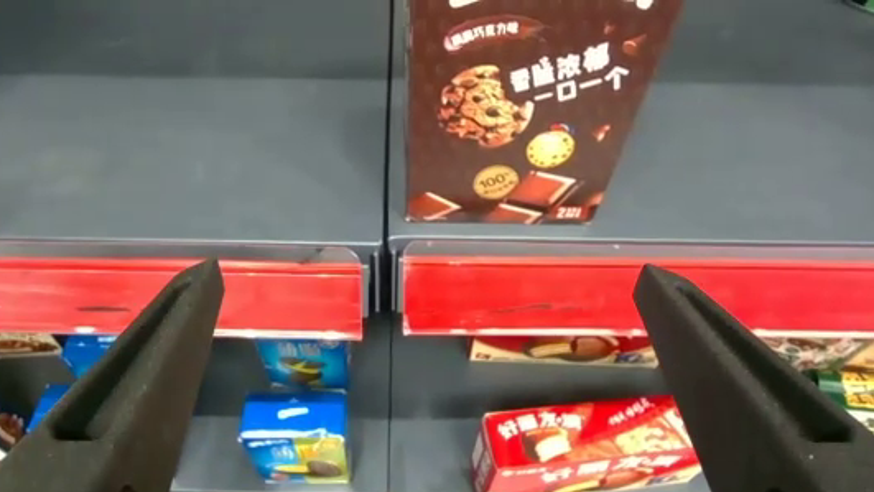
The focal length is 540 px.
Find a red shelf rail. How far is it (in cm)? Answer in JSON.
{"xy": [43, 295], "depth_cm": 25.7}
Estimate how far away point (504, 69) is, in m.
0.197
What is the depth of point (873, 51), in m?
0.342
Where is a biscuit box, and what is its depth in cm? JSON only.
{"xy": [530, 68], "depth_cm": 19.6}
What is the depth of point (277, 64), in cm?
34.7
